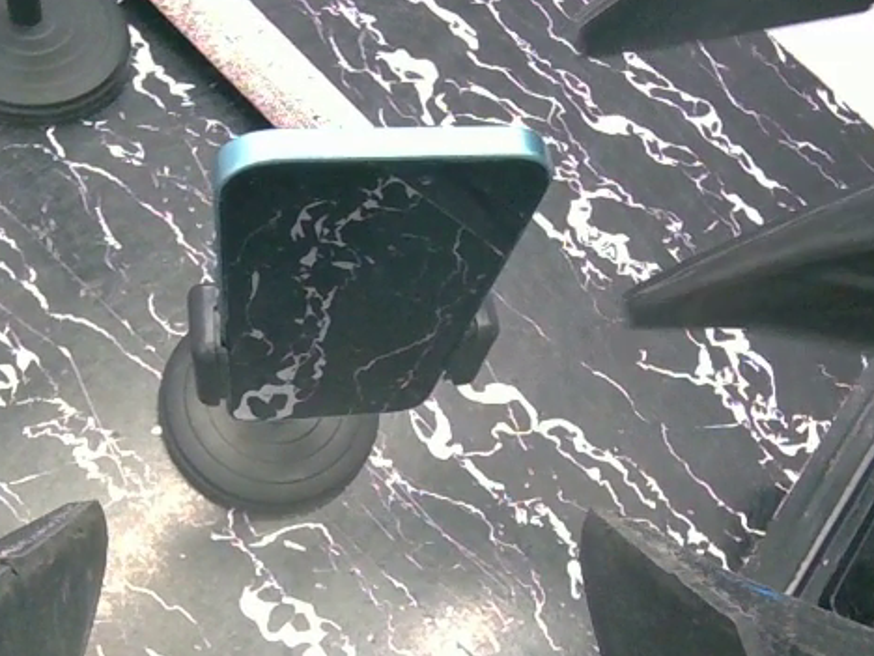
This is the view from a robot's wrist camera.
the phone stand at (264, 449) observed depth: 401 millimetres
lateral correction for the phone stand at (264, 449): left: 42 millimetres
